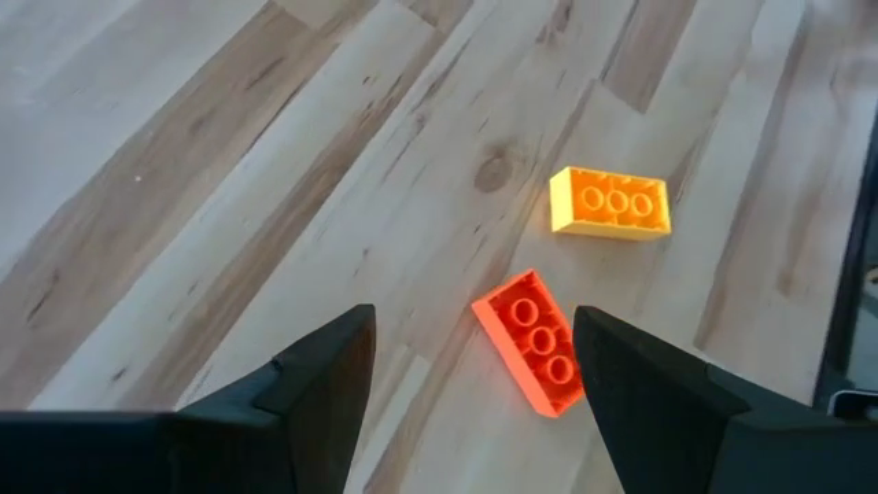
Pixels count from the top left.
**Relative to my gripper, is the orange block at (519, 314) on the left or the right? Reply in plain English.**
To grasp the orange block at (519, 314), the jaws have to slide right.

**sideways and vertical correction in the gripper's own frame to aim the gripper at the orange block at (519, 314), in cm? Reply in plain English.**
To center the orange block at (519, 314) on the tool axis, the gripper moves 2.8 cm right and 4.9 cm down.

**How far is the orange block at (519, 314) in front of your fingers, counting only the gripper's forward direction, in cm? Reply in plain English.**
The gripper's remaining advance to be level with the orange block at (519, 314) is 9.9 cm.

